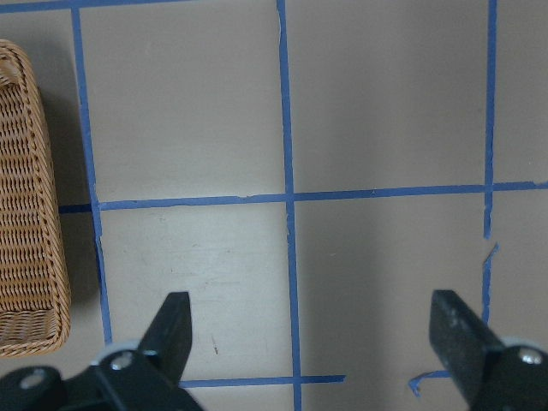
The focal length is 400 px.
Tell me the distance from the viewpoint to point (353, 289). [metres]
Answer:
0.495 metres.
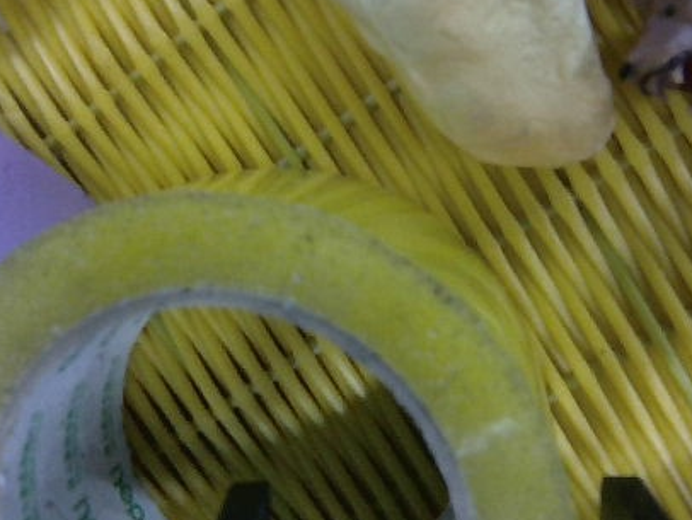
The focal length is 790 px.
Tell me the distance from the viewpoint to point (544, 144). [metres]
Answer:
0.137 metres.
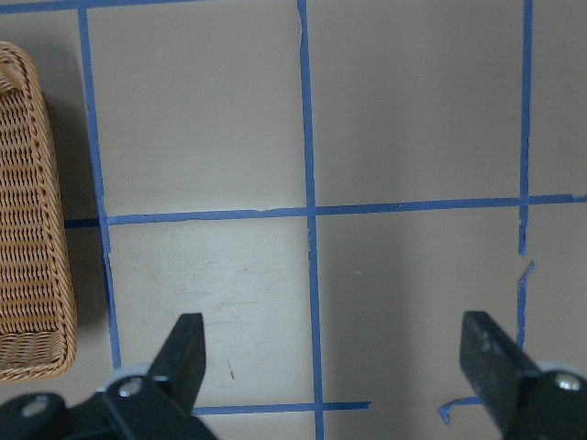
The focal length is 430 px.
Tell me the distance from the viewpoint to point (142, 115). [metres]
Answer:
0.472 metres.
